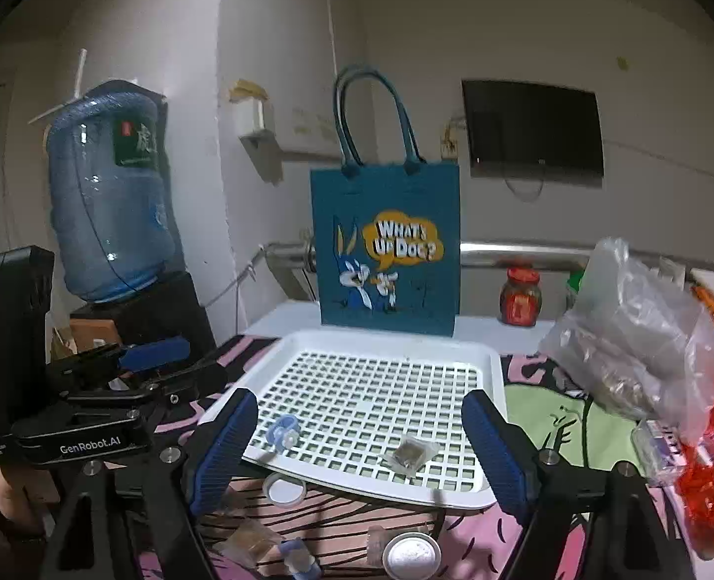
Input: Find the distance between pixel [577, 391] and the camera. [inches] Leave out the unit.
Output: 12.5
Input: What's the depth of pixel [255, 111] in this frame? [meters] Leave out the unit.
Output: 0.546
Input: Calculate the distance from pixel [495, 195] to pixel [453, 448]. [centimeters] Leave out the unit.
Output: 150.8
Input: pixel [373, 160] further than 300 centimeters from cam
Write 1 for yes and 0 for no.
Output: 0
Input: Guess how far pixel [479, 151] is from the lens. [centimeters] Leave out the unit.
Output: 135.8
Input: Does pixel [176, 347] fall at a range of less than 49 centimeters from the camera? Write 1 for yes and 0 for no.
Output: 1
